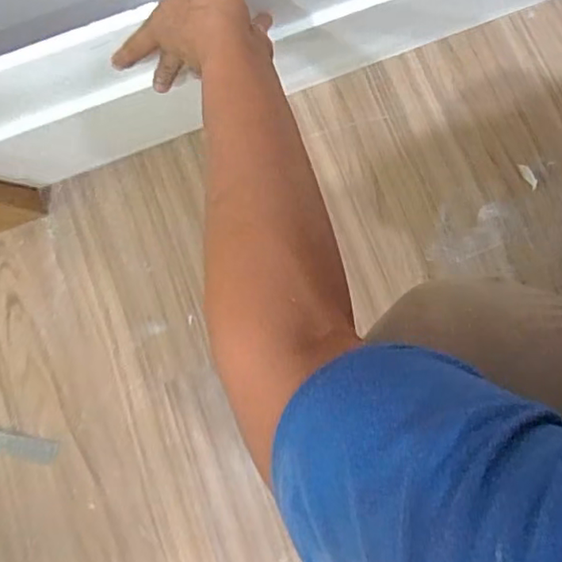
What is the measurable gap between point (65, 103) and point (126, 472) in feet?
1.338

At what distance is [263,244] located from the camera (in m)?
0.338

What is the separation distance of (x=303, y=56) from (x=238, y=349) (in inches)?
15.57

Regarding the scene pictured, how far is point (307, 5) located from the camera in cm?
50.5

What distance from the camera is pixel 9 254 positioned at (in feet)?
2.494

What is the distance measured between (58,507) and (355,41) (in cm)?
60.1

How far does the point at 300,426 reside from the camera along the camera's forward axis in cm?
27.7

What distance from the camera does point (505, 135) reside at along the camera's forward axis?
65.6 cm

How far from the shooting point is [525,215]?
25.31 inches

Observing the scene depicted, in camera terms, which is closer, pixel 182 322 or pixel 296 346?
pixel 296 346

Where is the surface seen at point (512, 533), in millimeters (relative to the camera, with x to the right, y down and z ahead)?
(67, 69, 171)

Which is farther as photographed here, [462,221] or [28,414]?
[28,414]

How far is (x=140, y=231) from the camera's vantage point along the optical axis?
28.83 inches

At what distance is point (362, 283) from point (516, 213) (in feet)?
0.652

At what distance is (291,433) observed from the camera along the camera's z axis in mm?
280

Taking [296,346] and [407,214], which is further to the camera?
[407,214]

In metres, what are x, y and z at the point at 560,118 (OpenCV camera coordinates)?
(0.342, -0.198, 0.643)

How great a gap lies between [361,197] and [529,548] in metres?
0.555

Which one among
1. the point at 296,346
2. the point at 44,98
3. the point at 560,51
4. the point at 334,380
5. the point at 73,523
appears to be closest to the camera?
the point at 334,380

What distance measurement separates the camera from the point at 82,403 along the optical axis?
741 millimetres

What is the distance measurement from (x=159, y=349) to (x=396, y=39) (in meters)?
0.453

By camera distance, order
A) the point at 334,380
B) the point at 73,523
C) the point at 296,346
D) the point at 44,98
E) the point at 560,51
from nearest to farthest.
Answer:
the point at 334,380 < the point at 296,346 < the point at 44,98 < the point at 560,51 < the point at 73,523

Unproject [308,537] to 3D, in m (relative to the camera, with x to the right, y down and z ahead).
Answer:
(0.015, 0.103, 0.269)
